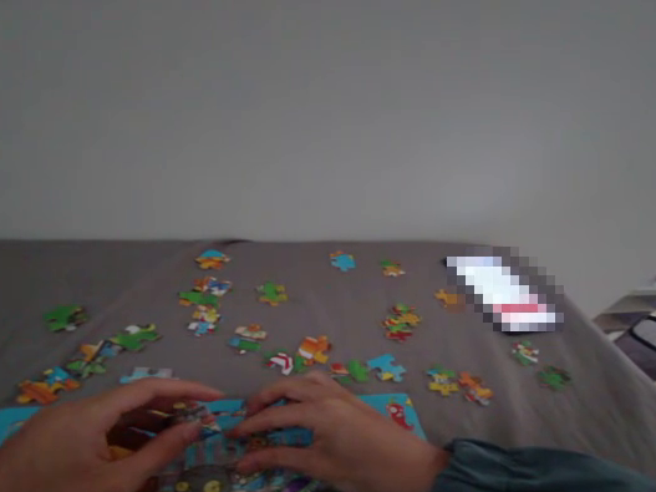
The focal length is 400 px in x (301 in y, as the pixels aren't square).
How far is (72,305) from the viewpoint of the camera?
337mm

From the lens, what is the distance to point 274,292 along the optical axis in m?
0.405

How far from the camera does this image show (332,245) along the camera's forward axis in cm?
51.0

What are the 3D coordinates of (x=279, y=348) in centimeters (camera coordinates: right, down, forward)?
(-4.3, 12.0, 33.6)

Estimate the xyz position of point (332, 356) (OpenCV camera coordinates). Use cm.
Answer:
(0.5, 13.1, 33.8)

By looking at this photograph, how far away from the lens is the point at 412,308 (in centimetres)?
42.0

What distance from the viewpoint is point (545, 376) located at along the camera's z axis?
1.172ft

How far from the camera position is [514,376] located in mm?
353

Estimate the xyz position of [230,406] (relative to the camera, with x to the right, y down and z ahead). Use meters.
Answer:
(-0.074, 0.160, 0.274)

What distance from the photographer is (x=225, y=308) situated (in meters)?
0.372

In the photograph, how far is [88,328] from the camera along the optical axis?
31.7 centimetres

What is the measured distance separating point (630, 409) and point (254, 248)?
0.442 meters

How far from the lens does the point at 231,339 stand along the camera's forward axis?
0.337m
